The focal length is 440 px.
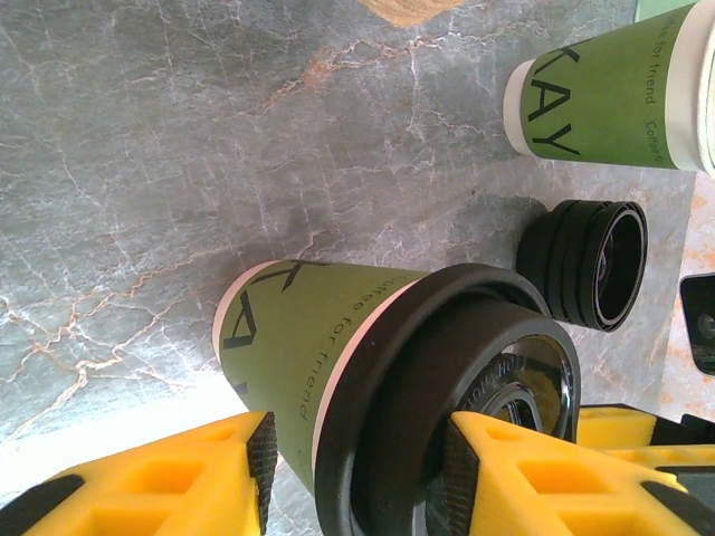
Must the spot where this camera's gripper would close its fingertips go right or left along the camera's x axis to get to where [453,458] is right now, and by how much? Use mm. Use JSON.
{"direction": "right", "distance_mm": 18}

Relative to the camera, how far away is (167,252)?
16.8cm

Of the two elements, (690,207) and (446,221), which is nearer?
(446,221)

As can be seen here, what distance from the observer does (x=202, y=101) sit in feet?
0.55

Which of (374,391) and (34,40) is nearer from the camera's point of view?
(374,391)

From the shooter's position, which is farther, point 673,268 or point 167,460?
point 673,268

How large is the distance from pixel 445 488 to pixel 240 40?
6.72 inches

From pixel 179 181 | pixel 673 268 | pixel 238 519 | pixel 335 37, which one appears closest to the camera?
pixel 238 519

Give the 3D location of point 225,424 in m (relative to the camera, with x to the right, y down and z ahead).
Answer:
(-0.024, 0.029, 0.082)

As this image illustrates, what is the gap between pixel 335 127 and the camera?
20.6cm

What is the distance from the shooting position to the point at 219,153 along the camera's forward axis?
175 mm

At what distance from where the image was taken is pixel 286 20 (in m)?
0.18

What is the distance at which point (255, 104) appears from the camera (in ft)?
0.59

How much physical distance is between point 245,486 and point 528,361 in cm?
7.8

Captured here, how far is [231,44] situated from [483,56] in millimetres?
159

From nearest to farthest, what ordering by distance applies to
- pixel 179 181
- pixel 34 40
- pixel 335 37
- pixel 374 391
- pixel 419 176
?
1. pixel 374 391
2. pixel 34 40
3. pixel 179 181
4. pixel 335 37
5. pixel 419 176

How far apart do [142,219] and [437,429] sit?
12.9cm

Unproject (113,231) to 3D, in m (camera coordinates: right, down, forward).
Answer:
(-0.085, -0.013, 0.156)

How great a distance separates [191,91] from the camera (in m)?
0.16

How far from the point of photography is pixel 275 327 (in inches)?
5.39

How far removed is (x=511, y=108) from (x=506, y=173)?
0.137 feet

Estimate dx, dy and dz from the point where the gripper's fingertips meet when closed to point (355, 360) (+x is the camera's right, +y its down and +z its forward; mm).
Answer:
(0, -14, 6)

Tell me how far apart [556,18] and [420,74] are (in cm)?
14.4

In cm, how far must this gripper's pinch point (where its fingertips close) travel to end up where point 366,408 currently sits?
0.5

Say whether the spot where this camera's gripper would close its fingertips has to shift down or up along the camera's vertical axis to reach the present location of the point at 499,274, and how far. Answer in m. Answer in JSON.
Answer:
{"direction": "up", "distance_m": 0.033}

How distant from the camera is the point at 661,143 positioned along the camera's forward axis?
0.21 metres

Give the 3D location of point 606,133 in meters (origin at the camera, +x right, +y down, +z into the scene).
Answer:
(0.136, -0.073, 0.234)
